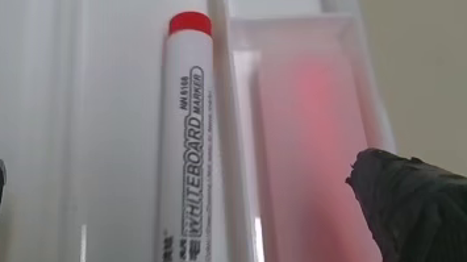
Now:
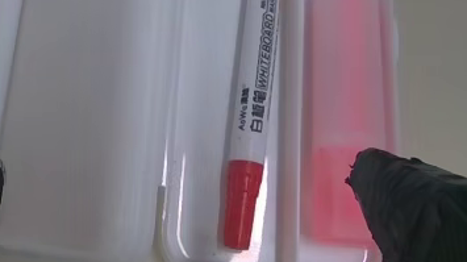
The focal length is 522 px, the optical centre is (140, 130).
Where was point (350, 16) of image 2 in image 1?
[314, 103]
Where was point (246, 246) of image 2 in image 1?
out of view
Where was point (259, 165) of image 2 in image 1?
out of view
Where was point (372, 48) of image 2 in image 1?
[354, 146]
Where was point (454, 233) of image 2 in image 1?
on the gripper
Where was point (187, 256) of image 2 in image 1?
out of view
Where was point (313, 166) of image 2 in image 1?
out of view
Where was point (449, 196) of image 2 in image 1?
on the gripper
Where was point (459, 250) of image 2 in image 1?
on the gripper
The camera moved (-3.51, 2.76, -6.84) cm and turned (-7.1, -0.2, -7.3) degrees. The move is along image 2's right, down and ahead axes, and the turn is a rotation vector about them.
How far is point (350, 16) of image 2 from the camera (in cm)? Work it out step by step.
In image 1: (314, 103)
Lens distortion: small
With the camera's turn undone = (314, 103) rotated by (7.1, 0.2, 7.3) degrees = (324, 60)
Parallax in y = 60 − 16 = 44 px
Pixels from centre = 60 − 130 = -70 px
Depth = (focal length × move down − pixels from centre × move ahead) / parallax = (522 × 2.76 − (-70) × (-6.84)) / 44 = (1440.72 − 478.8) / 44 = 961.92 / 44 = 21.9 cm
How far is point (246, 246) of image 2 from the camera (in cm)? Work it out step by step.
In image 1: out of view, so can't triangulate
Depth by eye ≈ 18.9 cm
